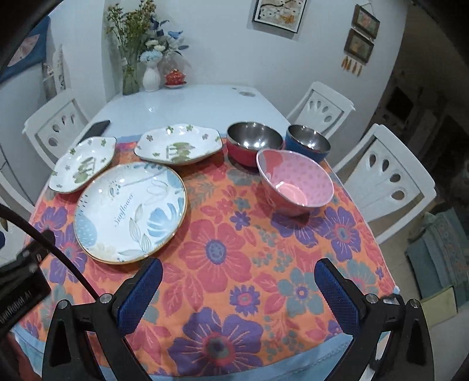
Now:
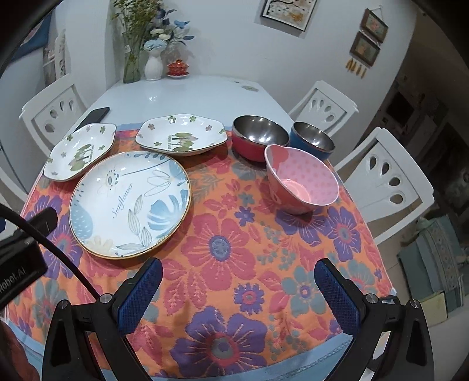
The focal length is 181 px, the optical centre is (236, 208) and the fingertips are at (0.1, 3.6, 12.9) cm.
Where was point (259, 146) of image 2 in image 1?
[252, 152]
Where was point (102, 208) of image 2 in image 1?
[105, 217]
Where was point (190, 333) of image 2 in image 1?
[187, 333]
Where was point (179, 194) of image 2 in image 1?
[177, 202]
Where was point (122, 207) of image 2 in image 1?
[124, 216]
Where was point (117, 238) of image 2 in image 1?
[119, 245]
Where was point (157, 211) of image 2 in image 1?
[156, 219]
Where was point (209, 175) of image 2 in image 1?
[205, 183]
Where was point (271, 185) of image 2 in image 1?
[265, 189]
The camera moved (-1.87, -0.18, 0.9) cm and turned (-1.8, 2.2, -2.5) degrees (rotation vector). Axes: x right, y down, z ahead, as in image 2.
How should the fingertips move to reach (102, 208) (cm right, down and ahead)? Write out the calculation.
Match in image 1: (105, 217)
Lens distortion: too large to triangulate
Estimated depth ≈ 22.3 cm
Right of the camera ≈ -20.5 cm
Down from the camera ≈ 0.0 cm
Offset = (right, down, depth) - fingertips = (-20.5, 0.0, 22.3) - (0.1, 3.6, 12.9) = (-20.6, -3.6, 9.4) cm
If I closed now, would that point be between the fingertips? no
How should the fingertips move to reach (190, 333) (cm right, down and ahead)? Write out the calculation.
Match in image 1: (187, 333)
Lens distortion: too large to triangulate
Estimated depth ≈ 16.6 cm
Right of the camera ≈ -5.2 cm
Down from the camera ≈ 14.5 cm
Offset = (right, down, depth) - fingertips = (-5.2, 14.5, 16.6) - (0.1, 3.6, 12.9) = (-5.3, 10.9, 3.7) cm
If I closed now, would that point be between the fingertips? no
